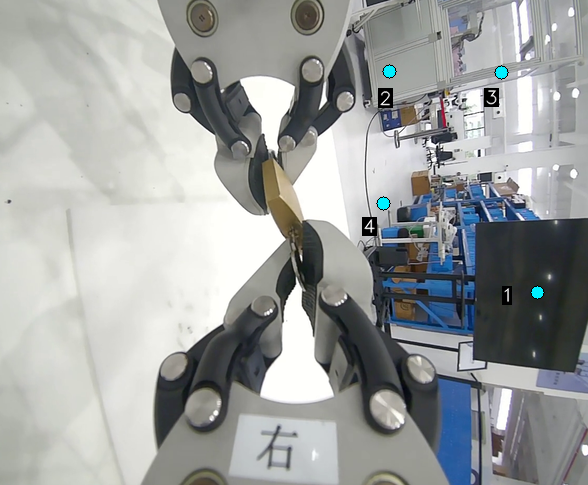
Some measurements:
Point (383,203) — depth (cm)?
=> 362
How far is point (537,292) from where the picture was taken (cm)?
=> 189
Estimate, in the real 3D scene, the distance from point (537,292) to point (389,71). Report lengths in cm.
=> 266
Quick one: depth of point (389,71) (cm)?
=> 273
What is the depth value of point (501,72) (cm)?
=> 229
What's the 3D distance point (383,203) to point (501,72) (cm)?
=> 189
